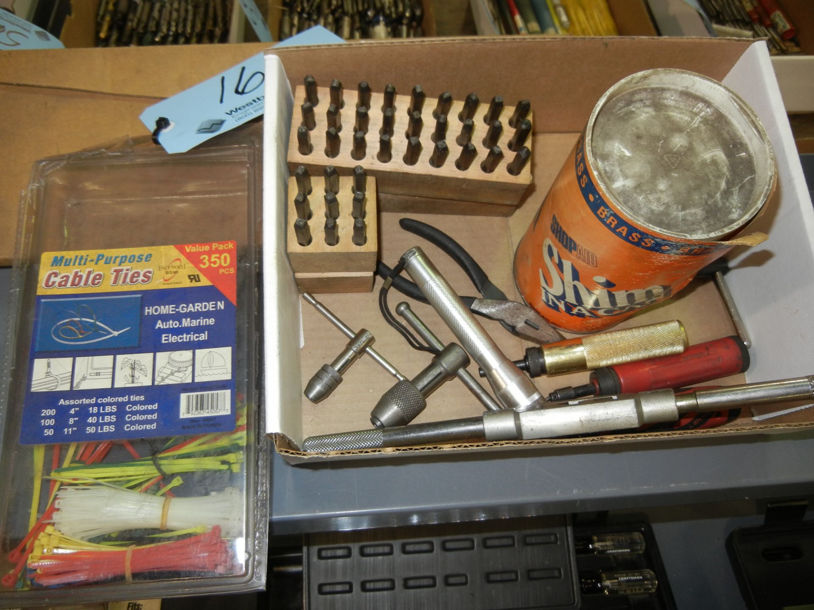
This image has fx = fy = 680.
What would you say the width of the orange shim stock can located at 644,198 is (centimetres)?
8.5
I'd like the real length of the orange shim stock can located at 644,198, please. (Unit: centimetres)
13.8
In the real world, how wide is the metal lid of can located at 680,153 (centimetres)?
9.1
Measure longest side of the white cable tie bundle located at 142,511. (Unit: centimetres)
10.3
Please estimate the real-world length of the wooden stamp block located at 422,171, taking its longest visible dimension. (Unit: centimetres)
14.5
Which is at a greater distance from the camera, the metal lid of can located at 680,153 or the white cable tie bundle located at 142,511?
white cable tie bundle
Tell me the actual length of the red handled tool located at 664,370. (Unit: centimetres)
11.9
